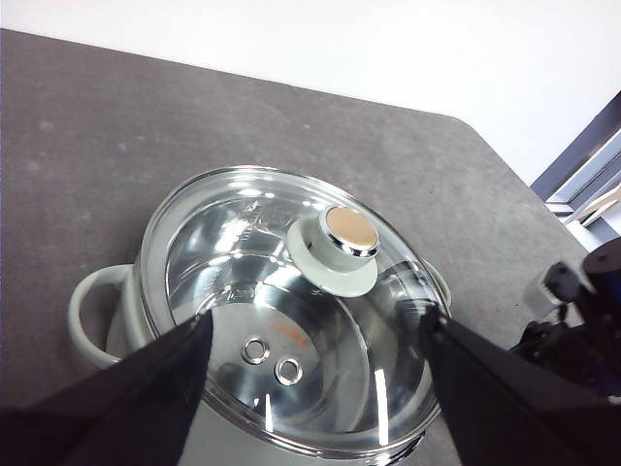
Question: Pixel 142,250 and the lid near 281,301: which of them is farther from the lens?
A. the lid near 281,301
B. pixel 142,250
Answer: A

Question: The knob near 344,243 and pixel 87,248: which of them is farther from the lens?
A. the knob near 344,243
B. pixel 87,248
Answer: B

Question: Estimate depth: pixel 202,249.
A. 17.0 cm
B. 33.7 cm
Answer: B

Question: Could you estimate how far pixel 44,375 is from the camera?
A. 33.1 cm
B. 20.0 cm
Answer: A

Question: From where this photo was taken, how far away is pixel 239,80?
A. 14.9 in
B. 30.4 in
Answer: B

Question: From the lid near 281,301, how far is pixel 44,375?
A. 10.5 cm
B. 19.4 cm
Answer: B

